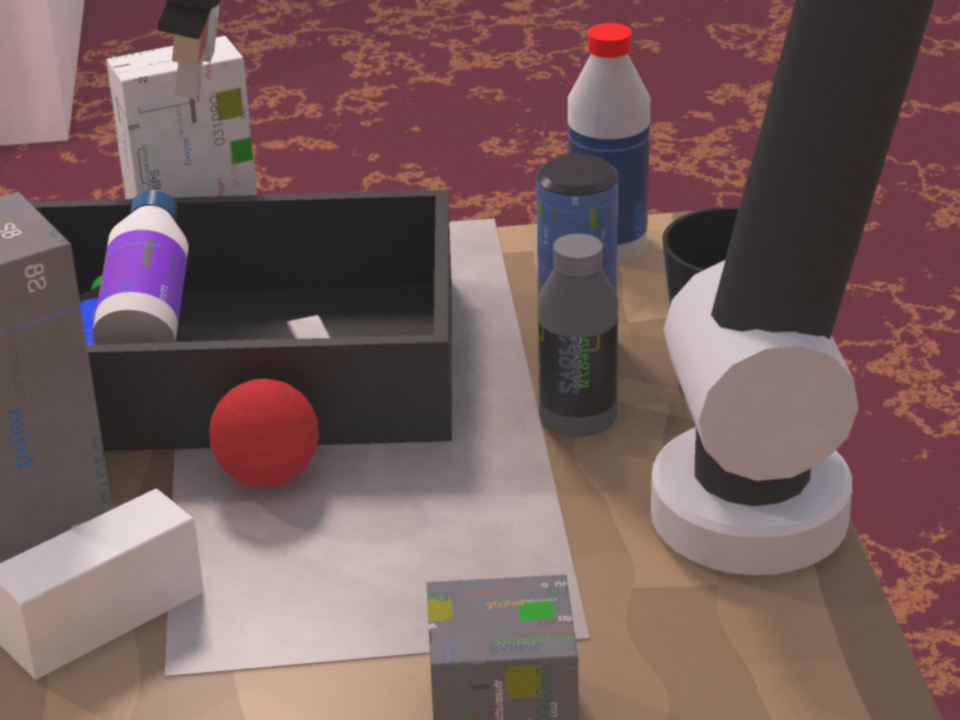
Operator: What depth would a depth sensor at the camera report for the box seen at (502, 649)? Reply in plain English.
Robot: The camera is 1.001m from the box seen at (502, 649).
Operator: What's the camera's distance to the bottle seen at (577, 341)? Reply in plain English.
Robot: It's about 1.234m away.
Operator: In three-dimensional space, how far apart are the ball seen at (263, 433) and the spot at pixel (266, 540)? Reply in plain English.
Robot: Roughly 0.064m in a straight line.
